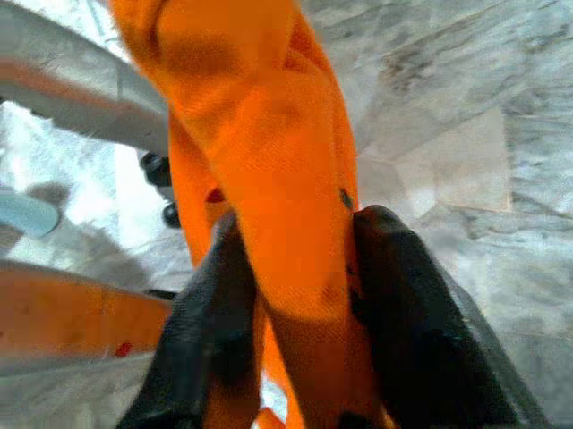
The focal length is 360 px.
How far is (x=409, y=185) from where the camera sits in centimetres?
97.5

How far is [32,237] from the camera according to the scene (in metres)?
0.934

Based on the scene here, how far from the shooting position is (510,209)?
963 millimetres

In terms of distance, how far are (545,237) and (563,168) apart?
0.724 feet

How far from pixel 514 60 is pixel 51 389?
1559mm

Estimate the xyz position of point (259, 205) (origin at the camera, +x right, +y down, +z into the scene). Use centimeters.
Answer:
(-0.5, -0.1, 6.6)

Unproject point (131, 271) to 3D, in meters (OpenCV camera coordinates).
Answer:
(-0.383, 0.150, 0.900)

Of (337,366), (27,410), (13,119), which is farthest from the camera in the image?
(13,119)

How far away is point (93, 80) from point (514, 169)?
104.4 centimetres

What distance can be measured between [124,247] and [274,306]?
3.106ft

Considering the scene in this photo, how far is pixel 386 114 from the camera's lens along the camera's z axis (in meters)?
1.042

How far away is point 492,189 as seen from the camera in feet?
3.213

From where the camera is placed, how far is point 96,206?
0.954 m

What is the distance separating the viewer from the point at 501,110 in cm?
106.0

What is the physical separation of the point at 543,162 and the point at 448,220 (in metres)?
0.345

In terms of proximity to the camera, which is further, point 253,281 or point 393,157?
point 393,157

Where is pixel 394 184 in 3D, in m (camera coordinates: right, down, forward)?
(0.292, -0.071, 0.975)

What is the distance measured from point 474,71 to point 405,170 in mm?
414

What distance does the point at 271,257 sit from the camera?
64 millimetres

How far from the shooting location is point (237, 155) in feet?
0.222

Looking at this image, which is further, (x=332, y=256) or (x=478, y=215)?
(x=478, y=215)

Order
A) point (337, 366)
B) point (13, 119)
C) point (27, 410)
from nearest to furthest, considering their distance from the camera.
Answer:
point (337, 366)
point (27, 410)
point (13, 119)
